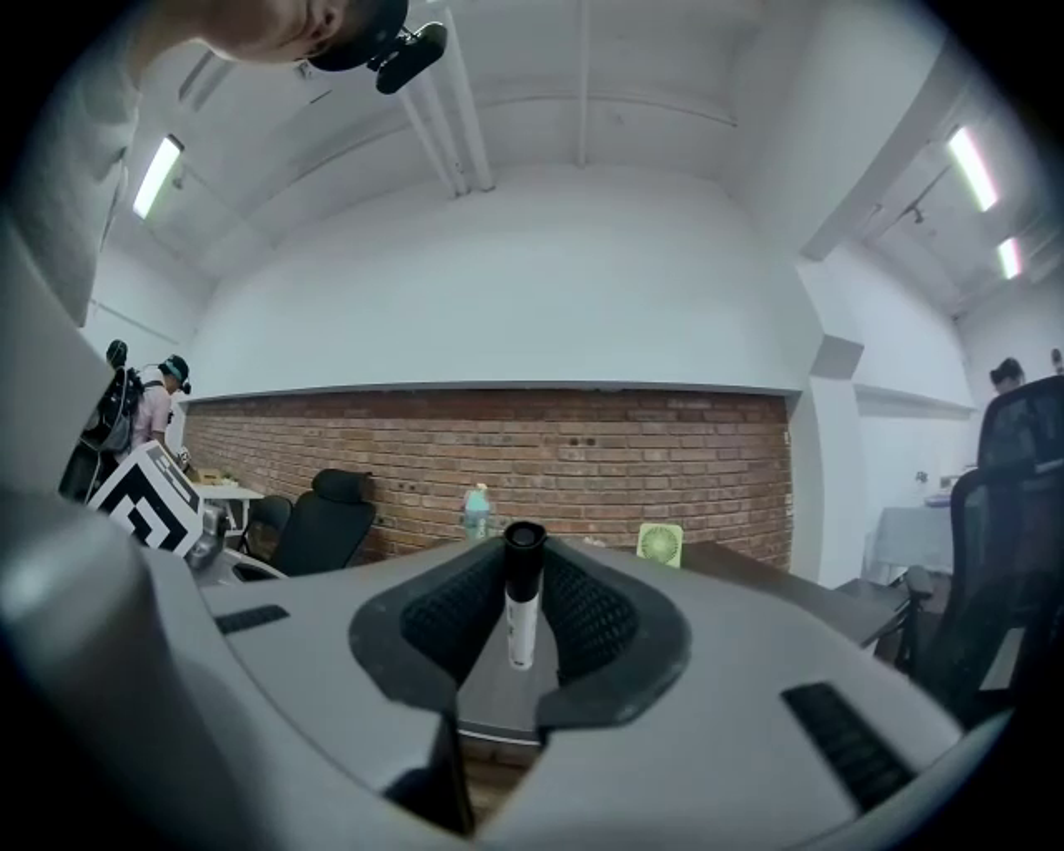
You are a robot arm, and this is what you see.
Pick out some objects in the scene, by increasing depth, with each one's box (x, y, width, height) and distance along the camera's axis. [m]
- black cap: [504, 522, 43, 81], 0.087 m
- green square fan: [637, 524, 46, 43], 0.670 m
- clear teal bottle: [462, 484, 28, 56], 0.755 m
- black office chair: [233, 469, 143, 113], 0.871 m

